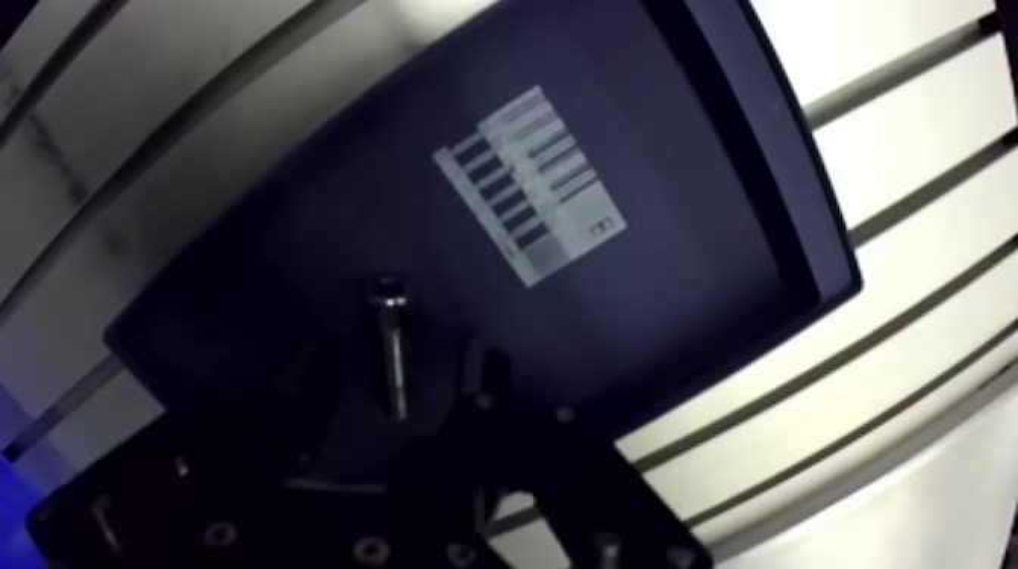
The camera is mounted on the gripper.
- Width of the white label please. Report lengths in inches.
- ~1.4 inches
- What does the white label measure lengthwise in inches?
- ~2.0 inches
